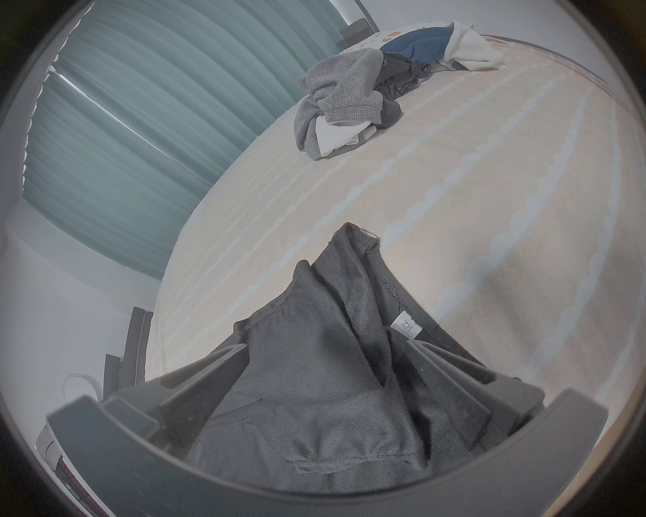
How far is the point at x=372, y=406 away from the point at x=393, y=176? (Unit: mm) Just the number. 218
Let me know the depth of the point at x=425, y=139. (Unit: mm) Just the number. 176
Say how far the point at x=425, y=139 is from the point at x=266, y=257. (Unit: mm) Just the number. 274
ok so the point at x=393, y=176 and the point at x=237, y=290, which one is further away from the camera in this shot point at x=237, y=290
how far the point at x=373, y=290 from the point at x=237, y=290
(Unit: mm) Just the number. 221
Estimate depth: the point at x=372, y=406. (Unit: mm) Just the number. 90
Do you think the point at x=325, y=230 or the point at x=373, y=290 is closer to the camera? point at x=373, y=290
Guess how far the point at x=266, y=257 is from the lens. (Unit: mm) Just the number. 251
